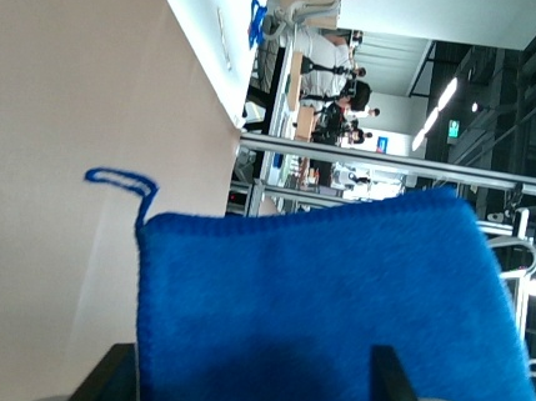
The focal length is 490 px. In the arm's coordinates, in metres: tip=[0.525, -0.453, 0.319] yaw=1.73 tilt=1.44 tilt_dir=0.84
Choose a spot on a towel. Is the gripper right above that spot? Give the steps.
Towel: pixel (319, 316)
Where the gripper would land: (253, 380)
Offset right in the image ≈ 0.025 m
Offset up in the image ≈ 0.004 m
Image right, in the arm's axes = (cos(yaw), sin(yaw)) = (cos(1.73), sin(1.73)) = (-0.159, 0.987)
Image up, in the arm's axes = (-sin(yaw), cos(yaw)) = (-0.987, -0.159)
Move = offset right × image right + offset up × image up = 0.025 × (-0.159, 0.987) + 0.004 × (-0.987, -0.159) = (-0.008, 0.024) m
Target = tip + move = (0.525, -0.453) + (-0.008, 0.024) = (0.517, -0.429) m
Length of the move = √((-0.008)² + 0.024²) = 0.025 m
Lined up (within 0.02 m)? 0.025 ≥ 0.02, so no
